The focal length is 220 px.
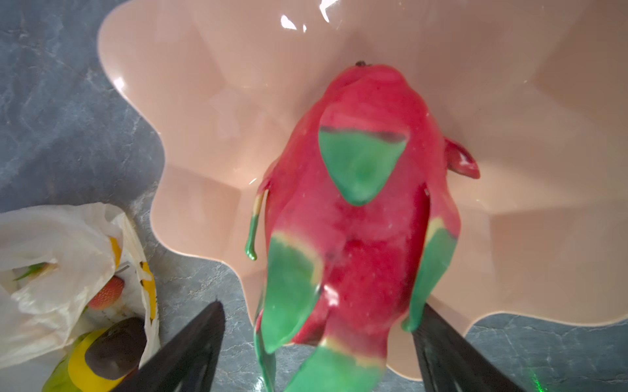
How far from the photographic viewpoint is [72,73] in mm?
197

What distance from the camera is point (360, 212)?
0.247ft

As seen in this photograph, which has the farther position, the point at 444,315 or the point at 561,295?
the point at 444,315

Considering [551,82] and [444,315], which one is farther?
[444,315]

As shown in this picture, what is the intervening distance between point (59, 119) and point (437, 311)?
1.217ft

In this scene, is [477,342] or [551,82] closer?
[551,82]

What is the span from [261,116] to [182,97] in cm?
4.6

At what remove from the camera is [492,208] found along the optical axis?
5.32 inches

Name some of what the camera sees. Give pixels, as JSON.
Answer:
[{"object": "strawberry", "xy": [107, 292]}]

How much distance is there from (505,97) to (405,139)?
9.2cm

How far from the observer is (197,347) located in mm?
74

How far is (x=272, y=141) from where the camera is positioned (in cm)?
15.7

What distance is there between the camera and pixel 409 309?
0.262ft

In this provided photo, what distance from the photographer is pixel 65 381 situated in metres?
0.311

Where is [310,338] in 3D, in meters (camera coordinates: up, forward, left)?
(-0.052, 0.082, 0.003)

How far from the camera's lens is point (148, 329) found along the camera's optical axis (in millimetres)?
221

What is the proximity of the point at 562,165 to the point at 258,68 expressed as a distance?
17.1 centimetres

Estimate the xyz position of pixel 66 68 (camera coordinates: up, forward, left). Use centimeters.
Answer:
(10.1, 19.7, 22.5)
